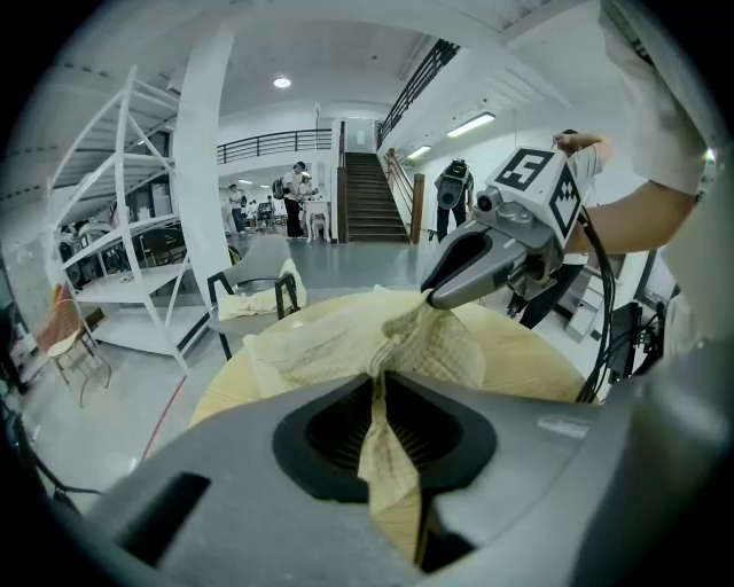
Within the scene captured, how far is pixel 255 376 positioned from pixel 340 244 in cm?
290.9

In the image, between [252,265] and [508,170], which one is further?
[252,265]

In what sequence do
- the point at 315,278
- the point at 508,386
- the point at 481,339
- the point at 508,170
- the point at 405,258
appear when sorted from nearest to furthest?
1. the point at 508,170
2. the point at 508,386
3. the point at 481,339
4. the point at 315,278
5. the point at 405,258

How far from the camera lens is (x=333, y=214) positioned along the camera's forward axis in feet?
8.908

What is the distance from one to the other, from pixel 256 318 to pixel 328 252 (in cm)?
194.4

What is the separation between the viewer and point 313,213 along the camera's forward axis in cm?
278.4

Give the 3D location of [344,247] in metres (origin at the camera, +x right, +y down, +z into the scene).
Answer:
(-0.433, -0.766, 2.836)

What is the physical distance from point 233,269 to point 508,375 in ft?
4.272

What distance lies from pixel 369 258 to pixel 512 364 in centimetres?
226.5

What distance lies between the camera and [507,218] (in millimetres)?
145

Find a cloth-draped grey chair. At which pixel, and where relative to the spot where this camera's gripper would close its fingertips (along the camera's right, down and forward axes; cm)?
(265, 255), offset (-63.9, -28.0, 83.1)

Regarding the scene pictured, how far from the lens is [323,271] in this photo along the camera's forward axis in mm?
2015

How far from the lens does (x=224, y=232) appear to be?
3.603 ft

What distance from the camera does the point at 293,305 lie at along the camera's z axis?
901 millimetres

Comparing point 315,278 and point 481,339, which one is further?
point 315,278

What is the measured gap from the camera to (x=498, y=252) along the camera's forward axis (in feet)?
0.465

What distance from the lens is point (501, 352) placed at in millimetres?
261

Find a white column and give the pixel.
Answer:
(204, 172)

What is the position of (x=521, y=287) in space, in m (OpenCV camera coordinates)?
(0.188, -0.007, 0.177)
